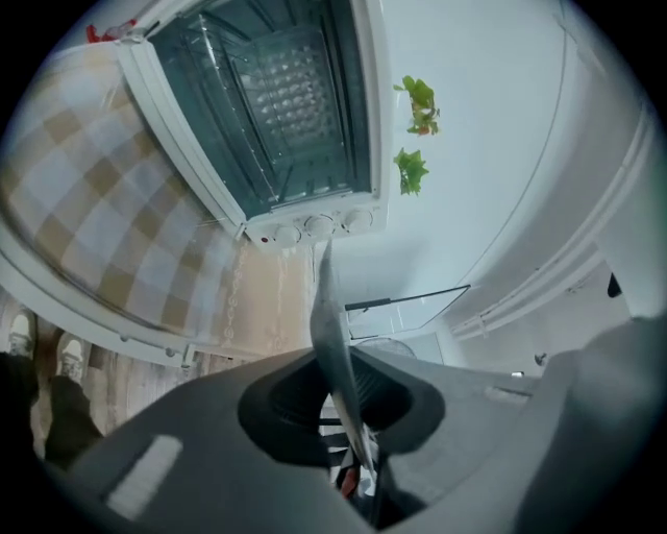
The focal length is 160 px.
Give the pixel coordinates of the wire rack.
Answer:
(276, 94)

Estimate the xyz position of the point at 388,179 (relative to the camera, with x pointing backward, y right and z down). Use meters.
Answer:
(-0.190, 0.074, -0.120)

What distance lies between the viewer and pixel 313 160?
13.22 inches

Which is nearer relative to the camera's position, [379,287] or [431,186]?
[431,186]

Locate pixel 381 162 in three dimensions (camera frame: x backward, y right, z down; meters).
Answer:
(-0.169, 0.060, -0.132)

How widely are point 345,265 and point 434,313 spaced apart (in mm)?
946

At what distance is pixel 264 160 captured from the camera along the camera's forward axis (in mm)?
301

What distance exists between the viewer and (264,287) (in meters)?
0.324

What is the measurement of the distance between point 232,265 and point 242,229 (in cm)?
6.2

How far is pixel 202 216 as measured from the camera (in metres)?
0.179

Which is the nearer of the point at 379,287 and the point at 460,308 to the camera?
the point at 379,287

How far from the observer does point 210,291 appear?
18.1 cm

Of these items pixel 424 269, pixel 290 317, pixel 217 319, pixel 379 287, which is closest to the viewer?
pixel 217 319

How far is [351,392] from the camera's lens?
8.3 cm

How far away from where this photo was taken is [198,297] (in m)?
0.160

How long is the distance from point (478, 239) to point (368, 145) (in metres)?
1.269

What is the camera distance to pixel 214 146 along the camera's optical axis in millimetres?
160

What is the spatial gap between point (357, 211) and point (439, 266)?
4.138 ft
